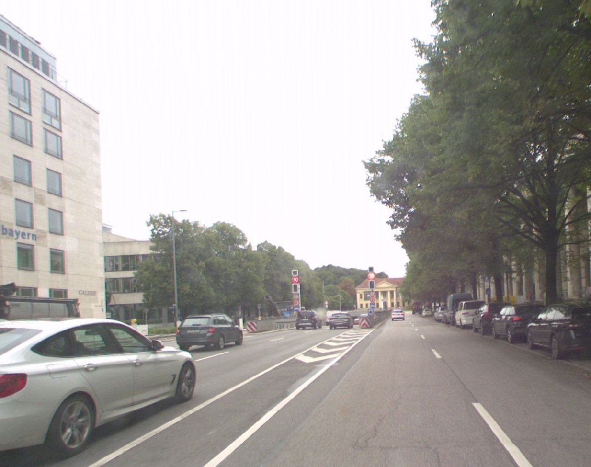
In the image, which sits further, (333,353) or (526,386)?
(333,353)

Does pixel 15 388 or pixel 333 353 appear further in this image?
pixel 333 353

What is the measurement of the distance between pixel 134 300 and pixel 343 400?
80.0 metres

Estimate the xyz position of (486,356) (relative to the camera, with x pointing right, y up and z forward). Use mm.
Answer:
(5837, -3624, 12995)

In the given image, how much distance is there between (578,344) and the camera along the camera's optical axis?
10.2 meters

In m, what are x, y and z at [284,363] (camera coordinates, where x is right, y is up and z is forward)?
(-0.25, -3.77, 13.65)

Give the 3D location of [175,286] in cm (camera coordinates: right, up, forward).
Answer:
(-1326, -639, 5829)

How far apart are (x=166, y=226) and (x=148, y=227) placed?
2902 mm

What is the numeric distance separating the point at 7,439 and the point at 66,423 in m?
0.73

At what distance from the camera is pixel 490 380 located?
8.54m

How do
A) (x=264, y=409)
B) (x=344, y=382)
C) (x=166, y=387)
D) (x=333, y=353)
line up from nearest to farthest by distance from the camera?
(x=264, y=409) < (x=166, y=387) < (x=344, y=382) < (x=333, y=353)

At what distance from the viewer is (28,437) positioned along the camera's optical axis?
4862 mm

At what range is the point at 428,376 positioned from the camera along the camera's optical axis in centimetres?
959

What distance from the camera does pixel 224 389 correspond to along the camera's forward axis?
373 inches

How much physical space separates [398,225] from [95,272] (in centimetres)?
3284

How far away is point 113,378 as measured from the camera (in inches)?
245

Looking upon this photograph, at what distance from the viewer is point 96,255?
45.4 meters

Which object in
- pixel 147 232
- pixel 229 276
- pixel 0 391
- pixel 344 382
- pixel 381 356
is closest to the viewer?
pixel 0 391

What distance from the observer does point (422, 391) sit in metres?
7.95

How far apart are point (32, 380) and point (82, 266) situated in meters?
41.2

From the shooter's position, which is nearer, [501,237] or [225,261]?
[501,237]

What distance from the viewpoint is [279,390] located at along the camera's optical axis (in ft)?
29.2

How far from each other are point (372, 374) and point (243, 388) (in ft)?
9.66
